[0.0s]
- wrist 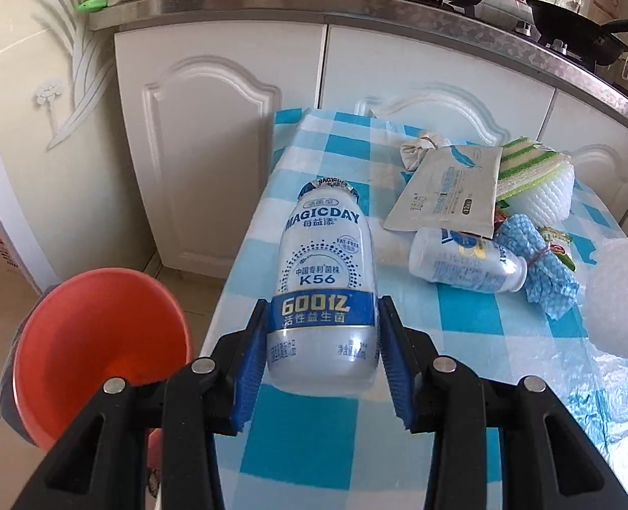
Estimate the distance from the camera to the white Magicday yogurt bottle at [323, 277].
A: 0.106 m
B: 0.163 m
A
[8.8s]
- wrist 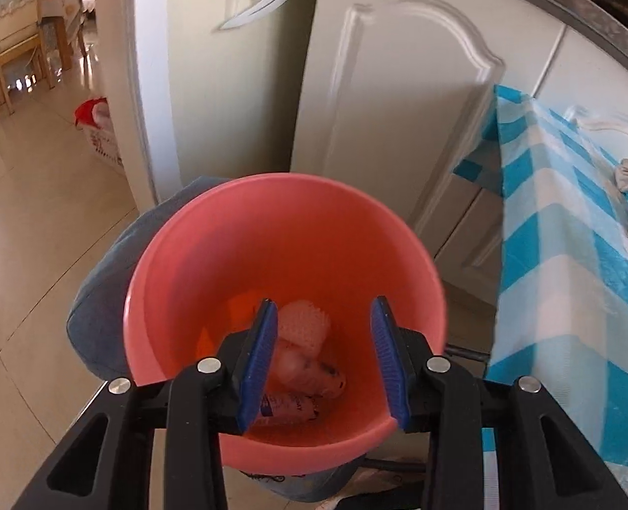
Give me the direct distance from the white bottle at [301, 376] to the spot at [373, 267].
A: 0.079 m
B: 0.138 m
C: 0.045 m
B
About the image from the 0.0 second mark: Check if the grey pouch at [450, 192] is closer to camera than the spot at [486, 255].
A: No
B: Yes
A
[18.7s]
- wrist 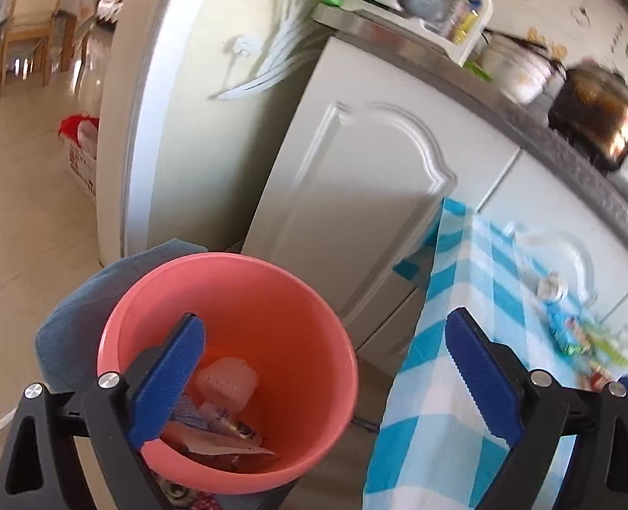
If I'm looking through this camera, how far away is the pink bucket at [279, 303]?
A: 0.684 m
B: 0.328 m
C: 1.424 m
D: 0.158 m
B
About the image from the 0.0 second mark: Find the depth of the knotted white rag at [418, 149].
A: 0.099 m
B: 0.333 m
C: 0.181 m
B
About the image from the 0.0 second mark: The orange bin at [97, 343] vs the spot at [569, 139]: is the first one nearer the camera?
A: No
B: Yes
B
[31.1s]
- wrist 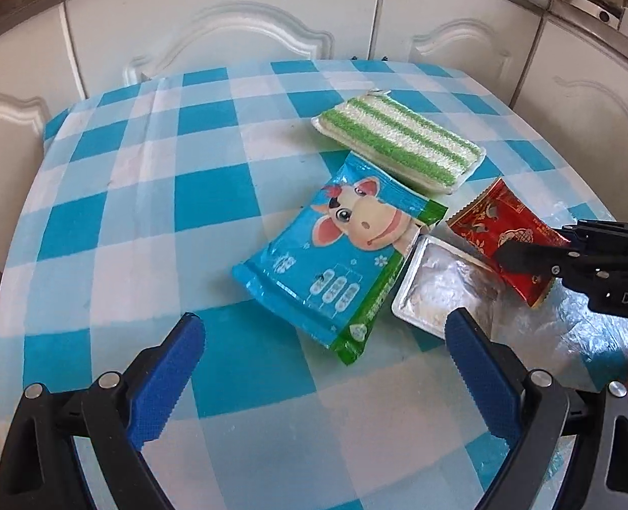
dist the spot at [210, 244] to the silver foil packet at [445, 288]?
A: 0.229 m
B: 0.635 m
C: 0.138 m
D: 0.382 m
C
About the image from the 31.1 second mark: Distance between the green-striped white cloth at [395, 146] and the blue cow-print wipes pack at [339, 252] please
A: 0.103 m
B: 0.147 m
A
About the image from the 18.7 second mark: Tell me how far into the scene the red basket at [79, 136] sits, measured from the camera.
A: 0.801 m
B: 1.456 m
A
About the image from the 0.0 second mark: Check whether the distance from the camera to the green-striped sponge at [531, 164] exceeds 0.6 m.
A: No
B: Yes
A
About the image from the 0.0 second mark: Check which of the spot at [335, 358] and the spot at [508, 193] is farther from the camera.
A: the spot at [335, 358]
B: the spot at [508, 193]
B
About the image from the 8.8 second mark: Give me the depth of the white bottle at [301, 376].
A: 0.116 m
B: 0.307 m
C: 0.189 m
B
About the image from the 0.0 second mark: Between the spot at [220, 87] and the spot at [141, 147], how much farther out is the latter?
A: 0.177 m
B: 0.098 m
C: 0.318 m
B
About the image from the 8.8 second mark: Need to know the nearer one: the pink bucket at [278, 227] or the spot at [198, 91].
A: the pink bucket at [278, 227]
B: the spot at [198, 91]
A
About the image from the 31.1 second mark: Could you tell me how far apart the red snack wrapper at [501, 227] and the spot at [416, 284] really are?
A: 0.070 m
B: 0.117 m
A
